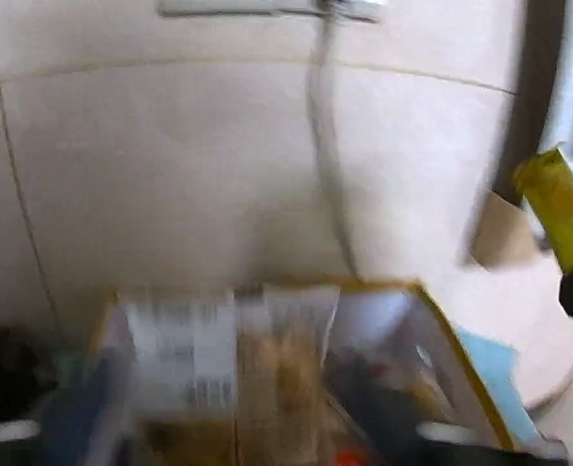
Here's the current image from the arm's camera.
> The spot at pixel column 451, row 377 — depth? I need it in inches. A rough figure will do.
Approximately 13 inches
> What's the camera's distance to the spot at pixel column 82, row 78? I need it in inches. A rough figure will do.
Approximately 10 inches
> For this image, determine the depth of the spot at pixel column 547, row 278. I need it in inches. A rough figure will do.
Approximately 22 inches
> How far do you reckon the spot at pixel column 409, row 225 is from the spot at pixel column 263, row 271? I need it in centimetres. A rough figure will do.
Approximately 16 centimetres
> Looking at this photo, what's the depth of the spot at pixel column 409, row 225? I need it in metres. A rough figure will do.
Approximately 0.41 metres
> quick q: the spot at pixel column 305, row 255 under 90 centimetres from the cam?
Yep
